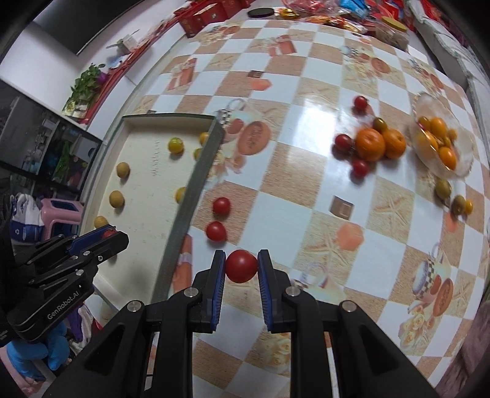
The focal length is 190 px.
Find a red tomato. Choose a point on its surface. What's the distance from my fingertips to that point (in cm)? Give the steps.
Where the fingertips would meet: at (242, 261), depth ≈ 12.9 cm
Red tomato: at (241, 265), depth ≈ 10.8 cm
Ahead = object depth - fingertip depth = 10.8 - 12.9 = -2.1 cm
Right of the fingertips ≈ -0.1 cm
Down from the fingertips ≈ -0.3 cm
Straight-line distance = sqrt(ahead^2 + right^2 + down^2) = sqrt((-2.1)^2 + (-0.1)^2 + (-0.3)^2) = 2.1 cm
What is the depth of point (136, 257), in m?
0.23
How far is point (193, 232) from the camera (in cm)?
22.1
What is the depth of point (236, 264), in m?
0.11
